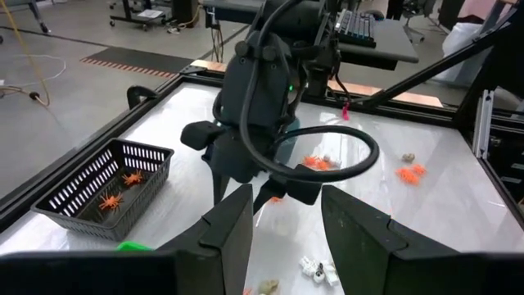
### how far the orange spider at <111, 201> from gripper fingers
In centimetres, please.
Looks like 36.9 centimetres.

